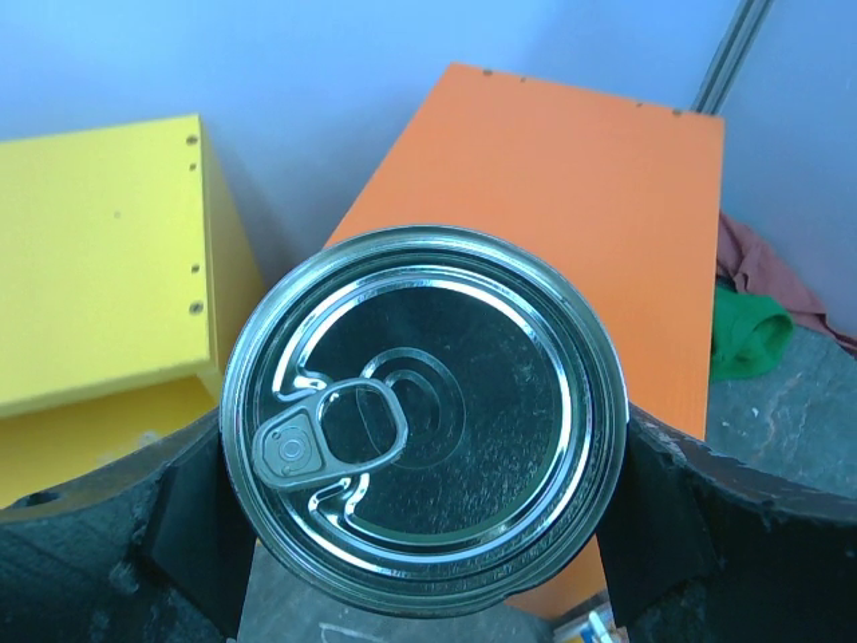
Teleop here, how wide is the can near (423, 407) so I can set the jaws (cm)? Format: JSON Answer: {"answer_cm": 8.0}
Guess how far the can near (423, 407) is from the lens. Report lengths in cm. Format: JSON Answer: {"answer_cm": 10.8}
